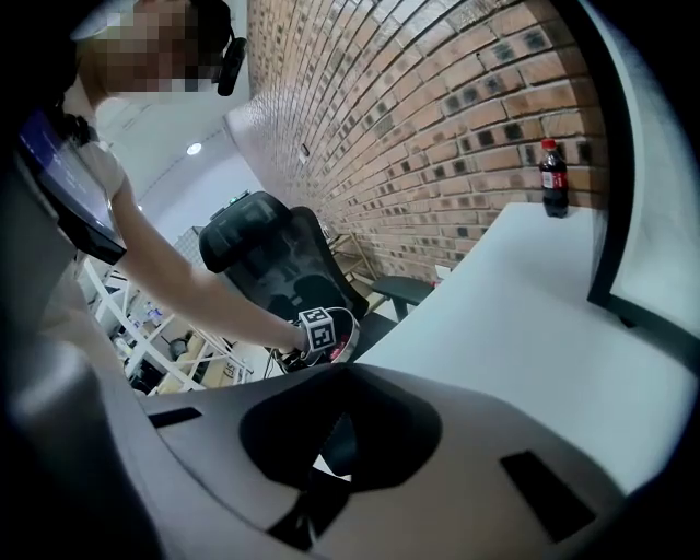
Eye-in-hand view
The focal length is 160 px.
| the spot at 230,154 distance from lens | 325 cm |
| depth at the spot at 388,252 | 112 cm |
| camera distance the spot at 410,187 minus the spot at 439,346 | 43 cm |
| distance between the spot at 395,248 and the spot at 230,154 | 515 cm |
